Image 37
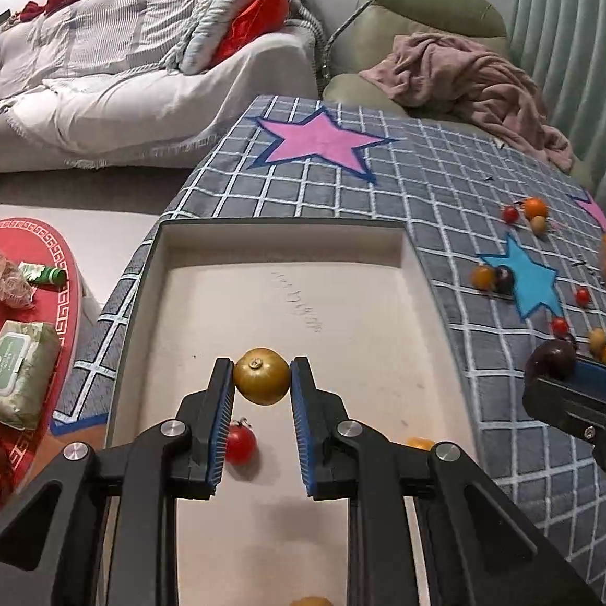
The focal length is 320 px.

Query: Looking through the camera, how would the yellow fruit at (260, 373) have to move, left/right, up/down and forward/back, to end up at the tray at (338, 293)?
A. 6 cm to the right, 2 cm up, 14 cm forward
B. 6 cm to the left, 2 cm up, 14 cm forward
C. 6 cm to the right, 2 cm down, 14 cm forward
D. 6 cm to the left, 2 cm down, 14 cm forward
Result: A.
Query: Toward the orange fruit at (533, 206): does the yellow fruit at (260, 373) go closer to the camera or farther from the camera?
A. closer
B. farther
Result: B.
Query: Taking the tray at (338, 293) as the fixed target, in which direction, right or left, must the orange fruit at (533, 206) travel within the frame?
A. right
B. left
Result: B.
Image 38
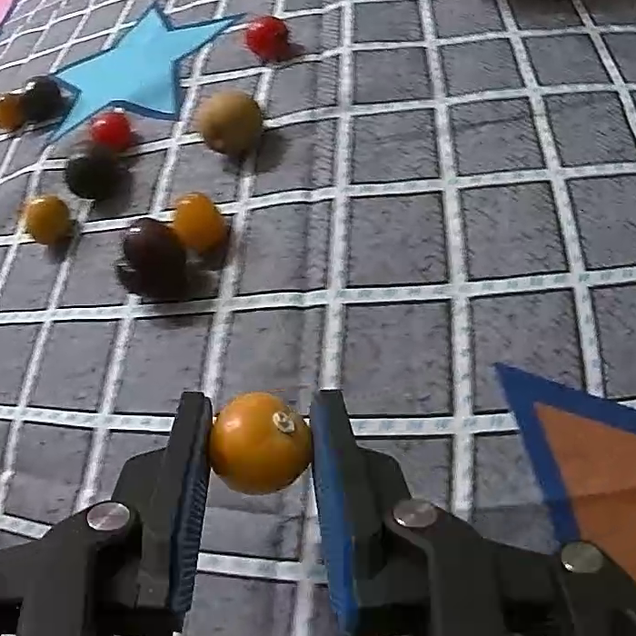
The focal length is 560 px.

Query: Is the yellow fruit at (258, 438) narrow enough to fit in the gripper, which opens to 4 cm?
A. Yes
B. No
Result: A.
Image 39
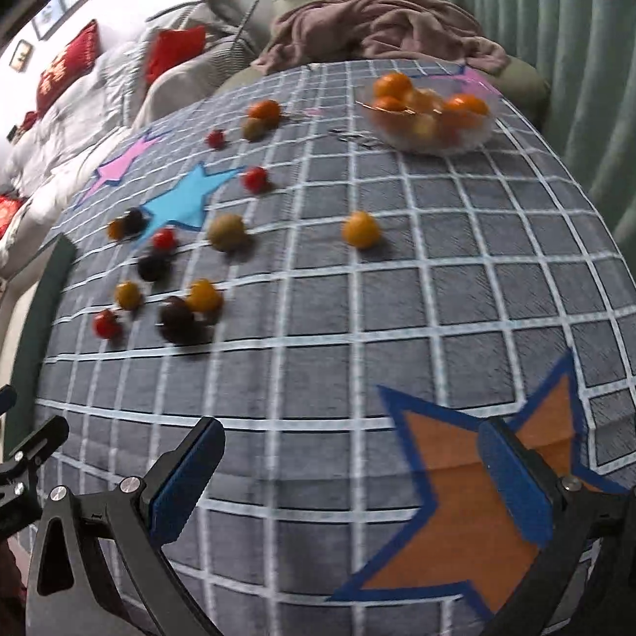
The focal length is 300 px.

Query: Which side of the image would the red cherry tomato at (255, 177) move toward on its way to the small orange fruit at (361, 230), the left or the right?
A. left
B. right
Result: B.
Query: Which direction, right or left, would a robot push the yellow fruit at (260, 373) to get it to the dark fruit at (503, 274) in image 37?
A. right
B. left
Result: A.
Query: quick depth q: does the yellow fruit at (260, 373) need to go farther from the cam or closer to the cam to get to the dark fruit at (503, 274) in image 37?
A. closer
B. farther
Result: B.
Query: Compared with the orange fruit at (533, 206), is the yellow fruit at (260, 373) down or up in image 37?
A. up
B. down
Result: B.
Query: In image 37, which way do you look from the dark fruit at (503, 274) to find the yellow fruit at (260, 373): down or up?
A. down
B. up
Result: A.
